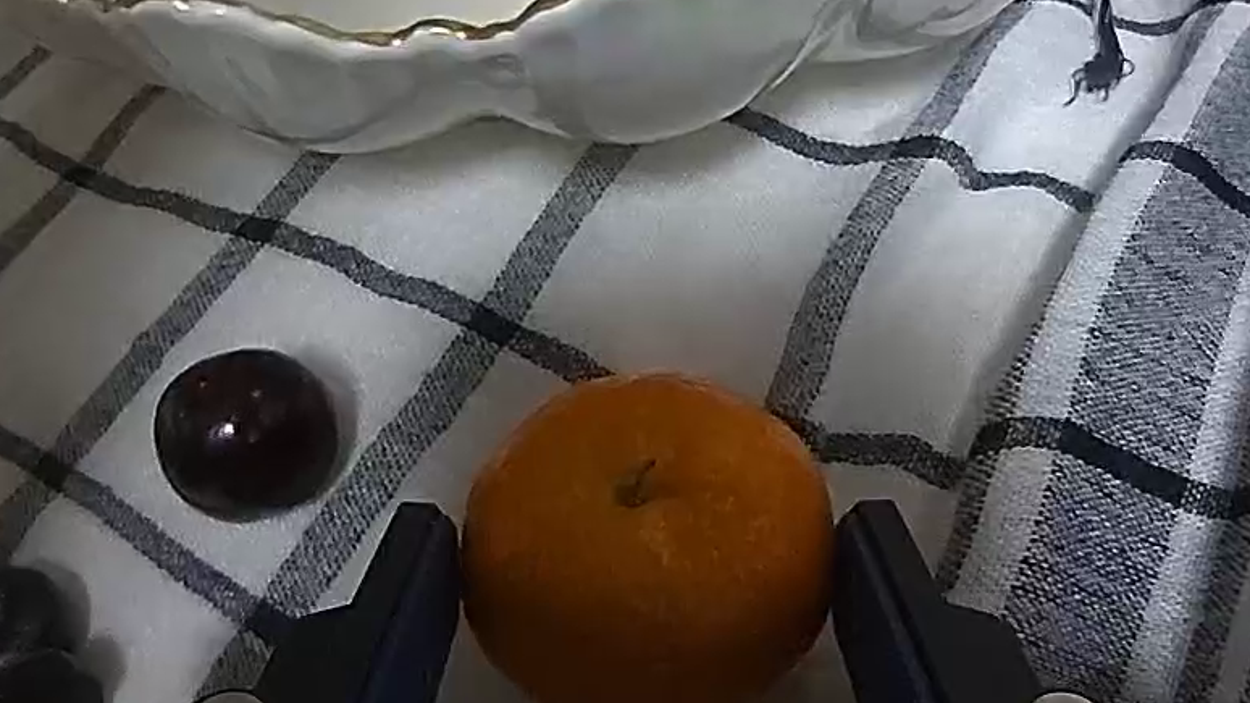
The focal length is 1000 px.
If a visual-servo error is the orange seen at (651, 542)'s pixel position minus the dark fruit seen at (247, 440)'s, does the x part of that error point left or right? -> right
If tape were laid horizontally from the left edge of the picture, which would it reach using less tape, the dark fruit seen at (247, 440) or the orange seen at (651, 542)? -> the dark fruit
